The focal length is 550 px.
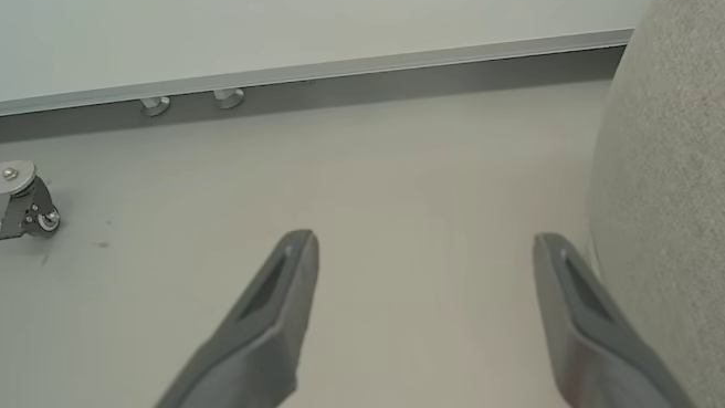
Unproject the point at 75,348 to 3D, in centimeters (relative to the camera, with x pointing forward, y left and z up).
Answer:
(53.1, 27.0, -13.7)

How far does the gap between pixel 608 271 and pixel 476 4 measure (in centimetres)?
33.3

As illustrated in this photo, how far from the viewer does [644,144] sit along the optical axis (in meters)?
0.24

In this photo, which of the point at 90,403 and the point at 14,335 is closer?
the point at 90,403

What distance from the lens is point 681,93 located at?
0.21 m

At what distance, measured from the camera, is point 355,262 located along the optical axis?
1.726ft

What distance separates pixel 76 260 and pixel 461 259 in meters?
0.41

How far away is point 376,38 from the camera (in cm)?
57.4

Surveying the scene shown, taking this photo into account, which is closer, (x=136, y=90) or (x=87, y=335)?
(x=87, y=335)

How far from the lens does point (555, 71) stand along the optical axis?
2.091 feet

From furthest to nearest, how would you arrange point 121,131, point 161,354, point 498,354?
point 121,131 > point 161,354 > point 498,354

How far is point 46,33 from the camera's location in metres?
0.60

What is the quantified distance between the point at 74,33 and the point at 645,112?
578mm

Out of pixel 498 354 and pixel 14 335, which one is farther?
pixel 14 335

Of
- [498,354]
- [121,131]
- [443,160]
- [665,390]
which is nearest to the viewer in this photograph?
[665,390]

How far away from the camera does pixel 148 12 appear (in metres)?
0.57

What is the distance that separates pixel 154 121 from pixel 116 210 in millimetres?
149

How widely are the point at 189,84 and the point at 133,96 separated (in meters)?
0.07

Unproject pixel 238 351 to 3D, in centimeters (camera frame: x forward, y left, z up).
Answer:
(8.2, 1.8, -2.2)

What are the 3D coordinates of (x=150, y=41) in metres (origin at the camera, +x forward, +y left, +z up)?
(0.597, 0.226, 0.174)

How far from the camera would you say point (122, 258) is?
59.1cm

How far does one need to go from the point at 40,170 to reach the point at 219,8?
1.124 feet

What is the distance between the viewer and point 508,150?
57.2cm
